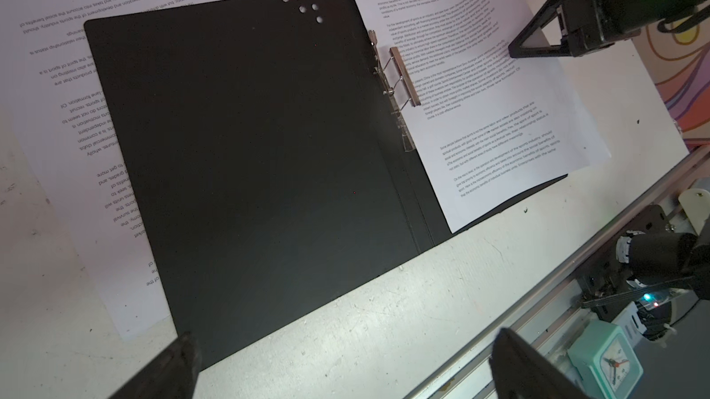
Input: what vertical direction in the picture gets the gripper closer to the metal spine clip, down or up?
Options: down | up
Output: up
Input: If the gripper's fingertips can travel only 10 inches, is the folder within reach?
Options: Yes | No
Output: Yes
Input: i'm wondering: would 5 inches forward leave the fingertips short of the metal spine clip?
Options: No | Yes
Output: Yes
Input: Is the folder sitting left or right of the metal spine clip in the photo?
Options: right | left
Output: left
